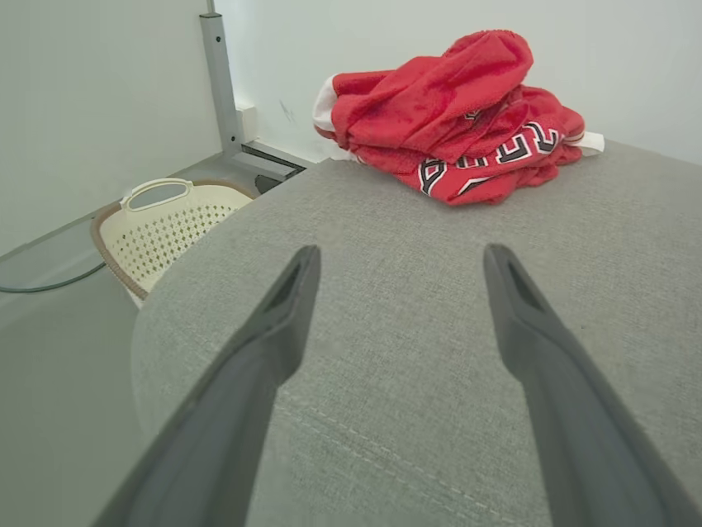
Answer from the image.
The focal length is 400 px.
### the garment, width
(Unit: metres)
Approximately 0.129 meters

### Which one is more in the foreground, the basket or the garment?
The garment

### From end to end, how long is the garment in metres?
Approximately 0.194 meters

